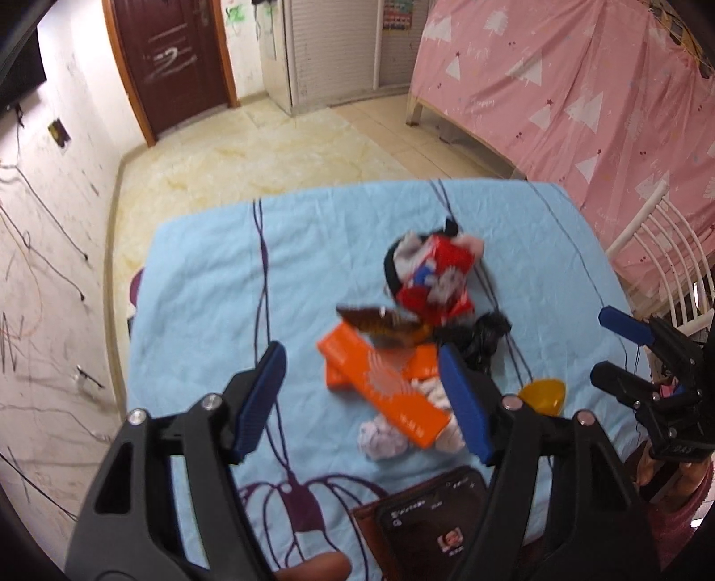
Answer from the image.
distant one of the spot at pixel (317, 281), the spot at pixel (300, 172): The spot at pixel (300, 172).
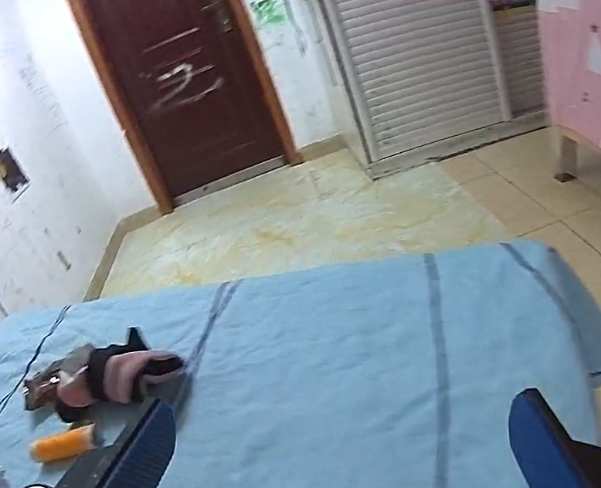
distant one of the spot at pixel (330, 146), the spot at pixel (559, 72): The spot at pixel (330, 146).
